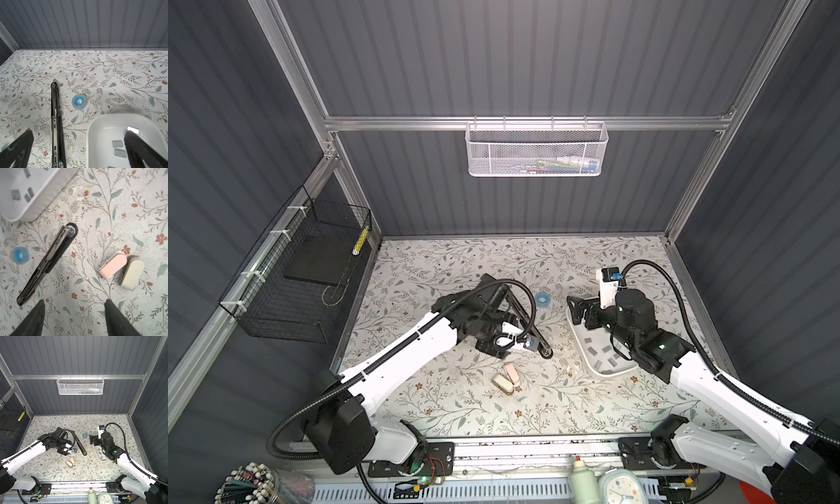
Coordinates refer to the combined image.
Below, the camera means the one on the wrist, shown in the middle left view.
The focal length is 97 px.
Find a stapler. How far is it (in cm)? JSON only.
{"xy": [49, 261], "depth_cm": 25.4}
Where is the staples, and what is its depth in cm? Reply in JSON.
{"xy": [15, 194], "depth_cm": 30.3}
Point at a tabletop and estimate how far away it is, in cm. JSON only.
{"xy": [130, 222], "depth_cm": 20.5}
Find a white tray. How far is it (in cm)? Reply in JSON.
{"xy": [40, 197], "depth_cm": 22.1}
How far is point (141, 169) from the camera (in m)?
0.19
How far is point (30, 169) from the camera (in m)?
0.28
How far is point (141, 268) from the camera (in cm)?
17.1
